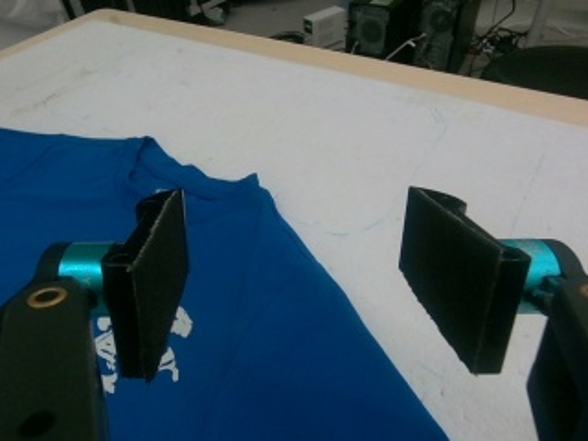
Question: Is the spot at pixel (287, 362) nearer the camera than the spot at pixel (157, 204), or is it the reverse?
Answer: spot at pixel (157, 204)

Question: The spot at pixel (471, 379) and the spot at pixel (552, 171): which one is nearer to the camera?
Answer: spot at pixel (471, 379)

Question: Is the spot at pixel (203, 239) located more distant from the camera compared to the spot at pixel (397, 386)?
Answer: yep

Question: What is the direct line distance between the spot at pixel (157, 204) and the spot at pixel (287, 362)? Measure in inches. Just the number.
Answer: 5.4

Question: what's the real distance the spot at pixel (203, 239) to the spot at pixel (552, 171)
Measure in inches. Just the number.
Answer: 9.7

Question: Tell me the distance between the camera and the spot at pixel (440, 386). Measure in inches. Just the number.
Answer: 7.7

